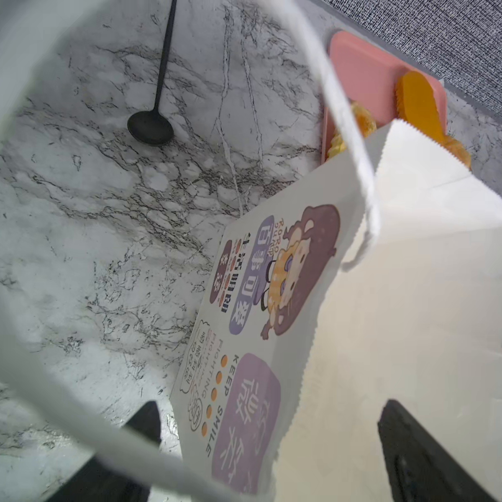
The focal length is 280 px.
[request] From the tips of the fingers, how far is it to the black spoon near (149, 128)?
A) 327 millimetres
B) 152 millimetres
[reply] A
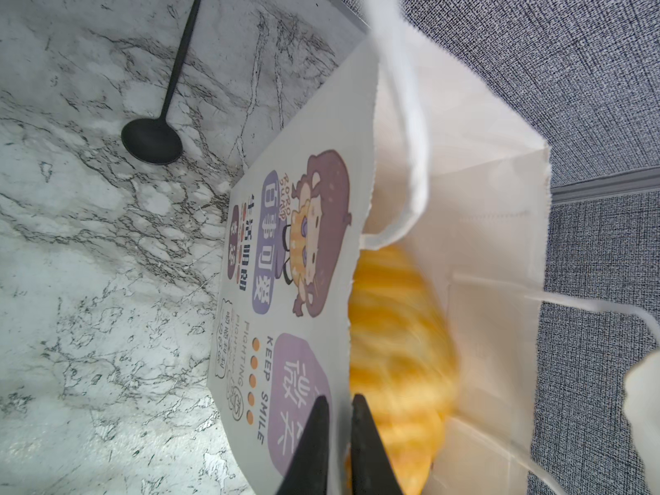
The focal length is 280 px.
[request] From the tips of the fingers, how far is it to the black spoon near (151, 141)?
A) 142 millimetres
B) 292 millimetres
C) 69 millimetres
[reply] B
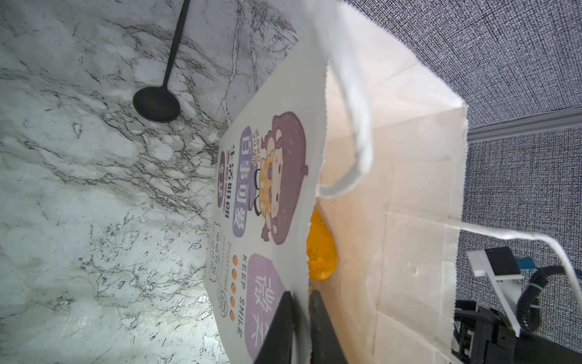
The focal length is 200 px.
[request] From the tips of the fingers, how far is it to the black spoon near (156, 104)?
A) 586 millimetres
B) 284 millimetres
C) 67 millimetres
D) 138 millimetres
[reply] B
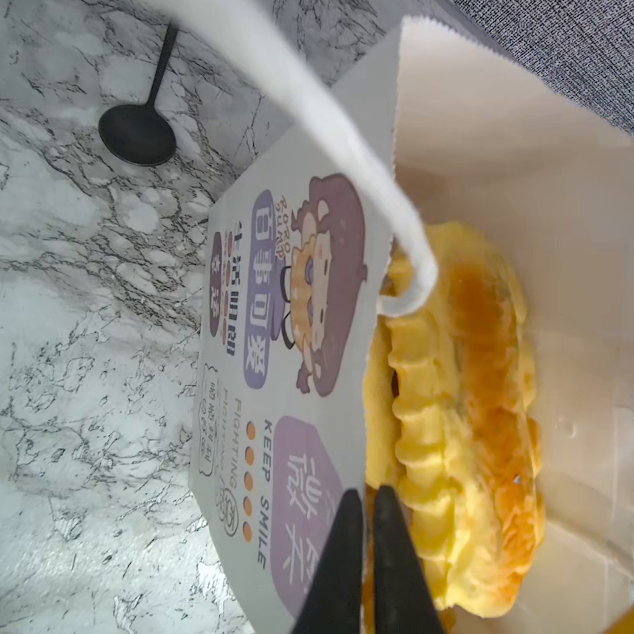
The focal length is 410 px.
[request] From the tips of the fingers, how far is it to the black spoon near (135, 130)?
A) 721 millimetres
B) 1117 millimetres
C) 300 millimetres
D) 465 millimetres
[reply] C
